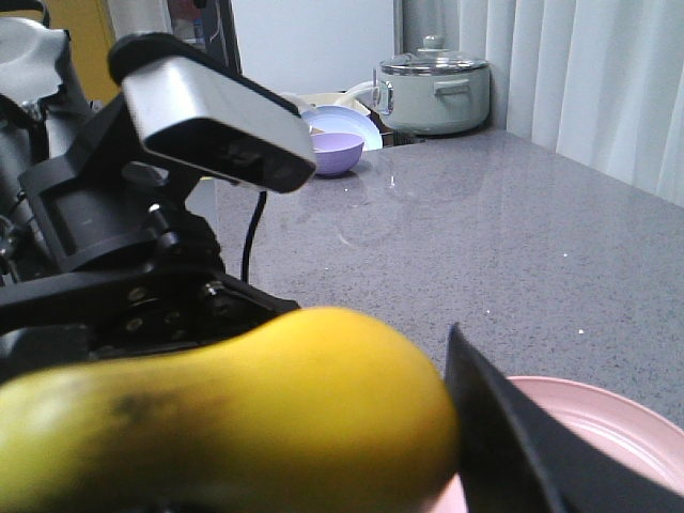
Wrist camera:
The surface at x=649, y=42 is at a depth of 0.74 m.
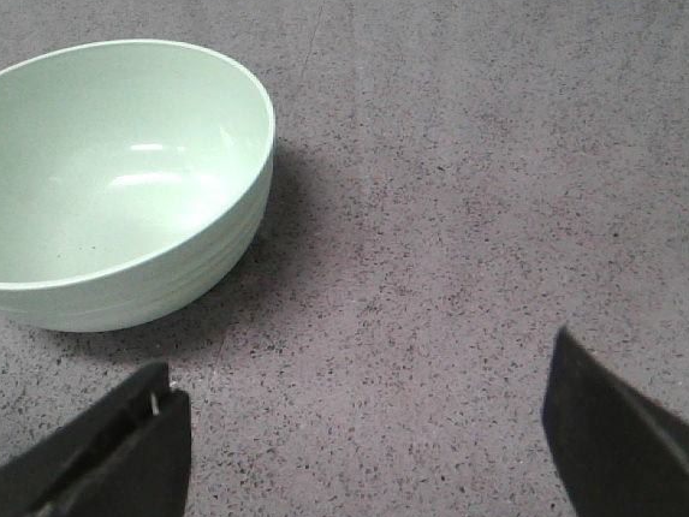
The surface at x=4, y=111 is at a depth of 0.36 m.
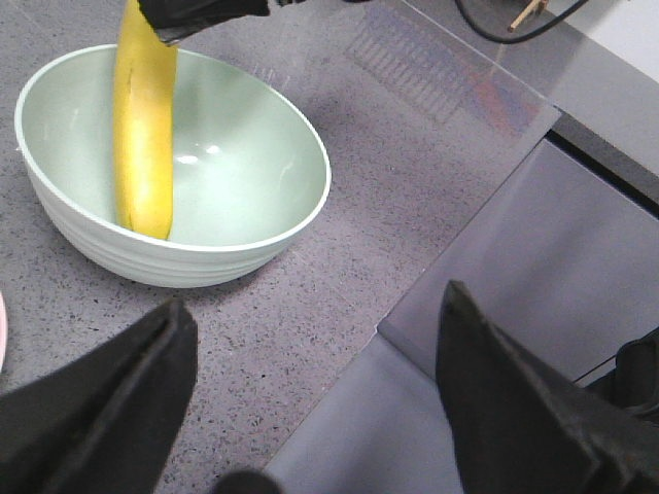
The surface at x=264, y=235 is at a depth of 0.38 m.
